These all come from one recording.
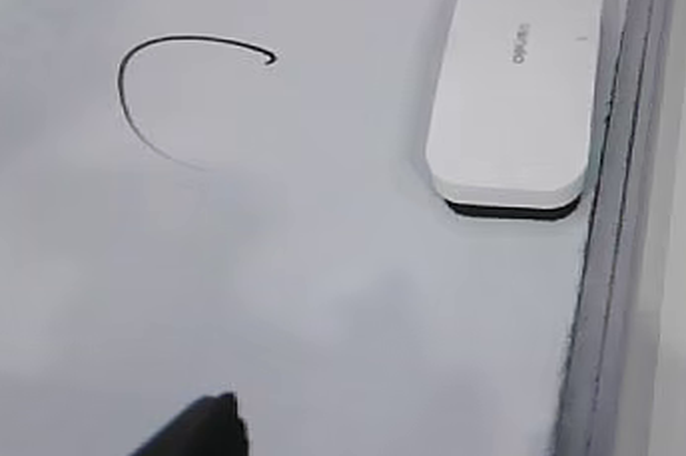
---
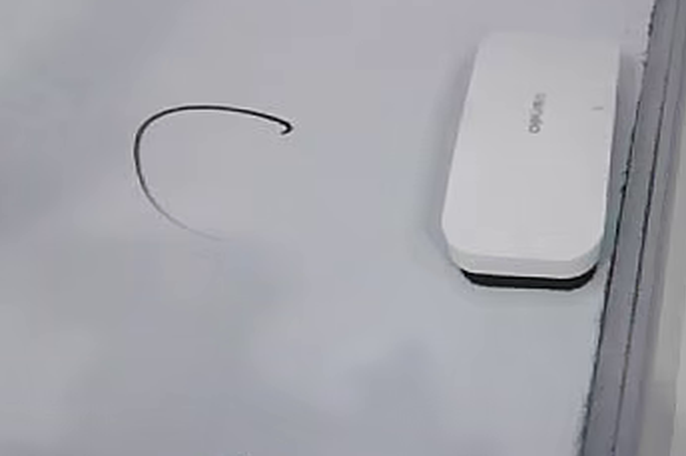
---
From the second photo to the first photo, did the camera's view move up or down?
Down
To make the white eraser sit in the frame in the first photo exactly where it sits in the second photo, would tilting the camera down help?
No
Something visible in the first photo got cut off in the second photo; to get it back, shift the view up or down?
Down
